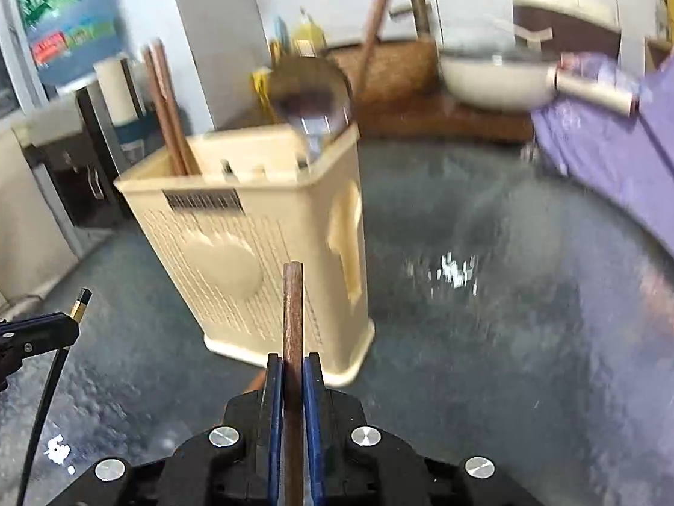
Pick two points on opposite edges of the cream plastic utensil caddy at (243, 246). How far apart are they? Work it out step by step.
Actual span ≈ 17.1 cm
Edges: (234, 131), (253, 363)
Span in the image = sqrt((253 - 234)^2 + (363 - 131)^2) = 233 px
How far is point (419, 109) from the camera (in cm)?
70.6
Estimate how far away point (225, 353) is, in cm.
29.1
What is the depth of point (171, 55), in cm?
86.4
